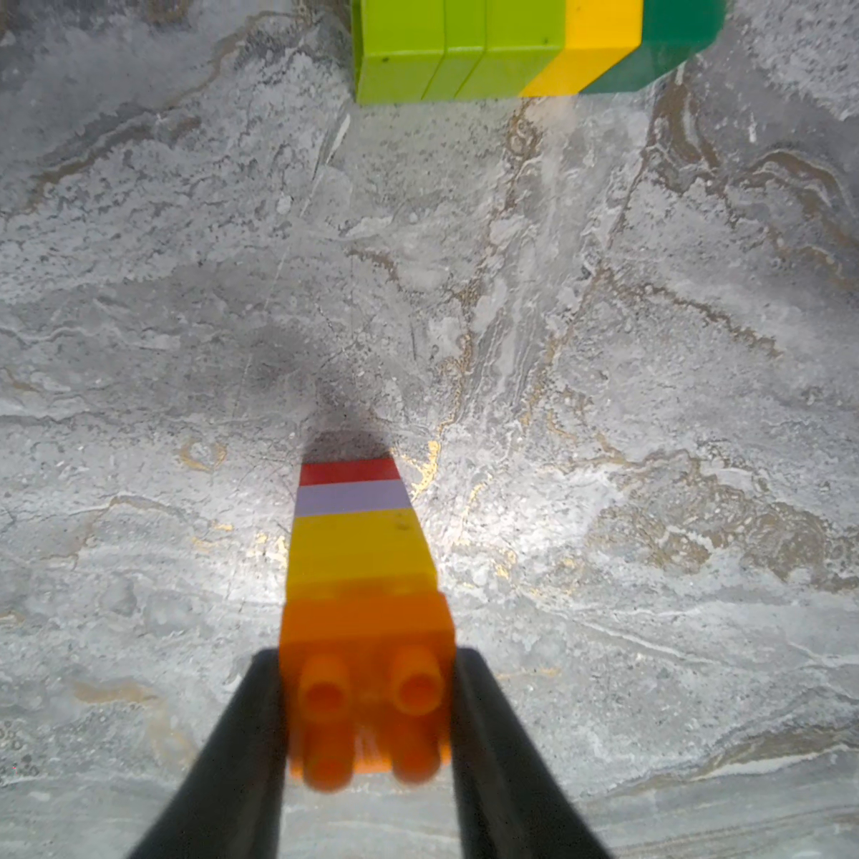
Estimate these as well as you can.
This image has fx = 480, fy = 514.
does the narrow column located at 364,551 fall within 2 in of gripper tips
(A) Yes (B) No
(A) Yes
